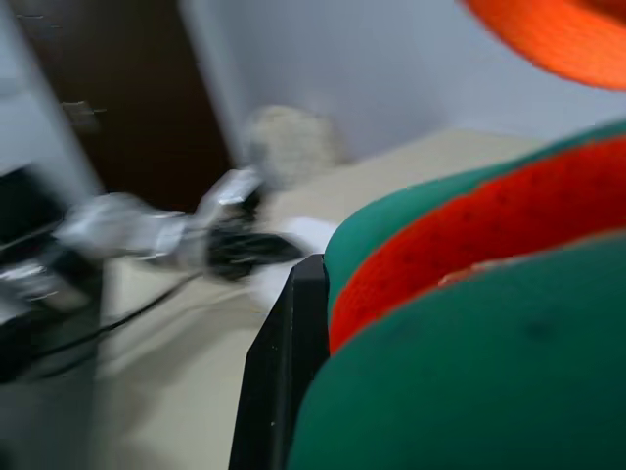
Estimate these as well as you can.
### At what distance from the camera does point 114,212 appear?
~39.5 centimetres

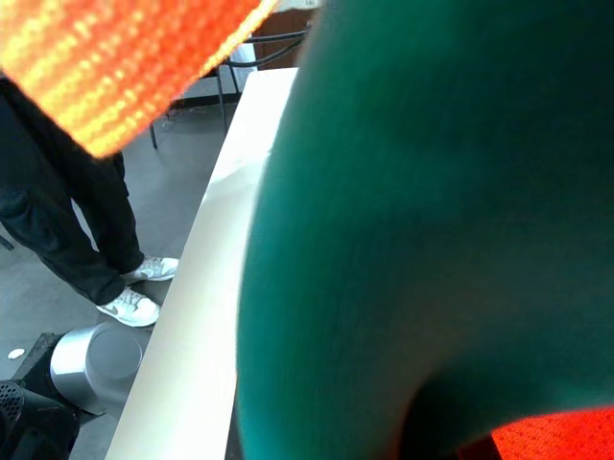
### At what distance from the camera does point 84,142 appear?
~8.7 centimetres

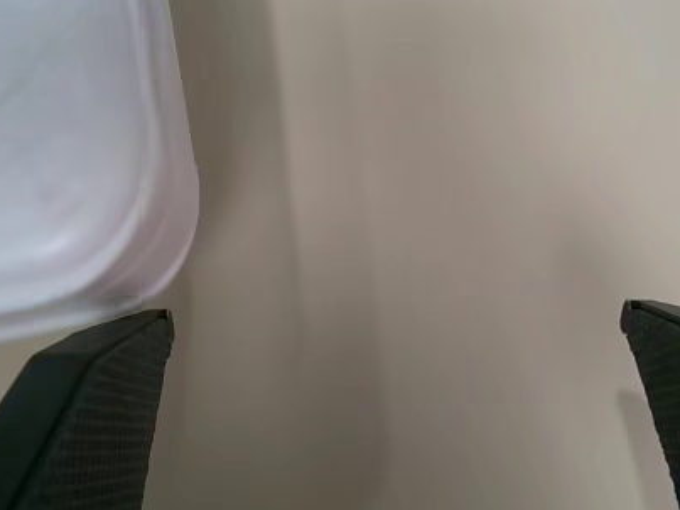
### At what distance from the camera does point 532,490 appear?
~11.1 centimetres

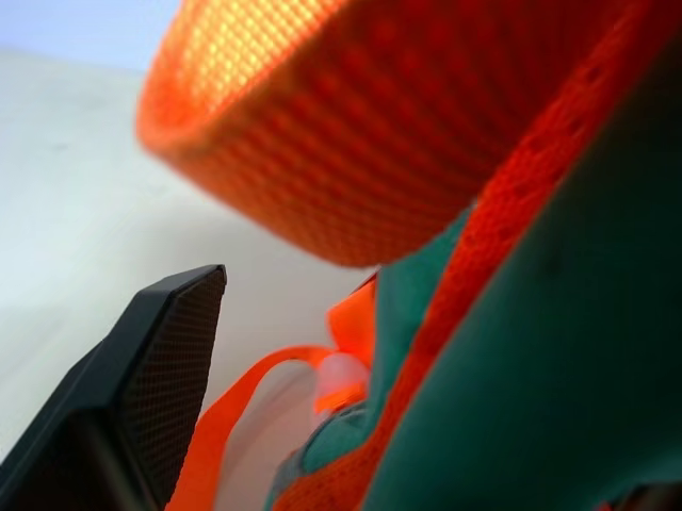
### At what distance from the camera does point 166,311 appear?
~7.0 centimetres

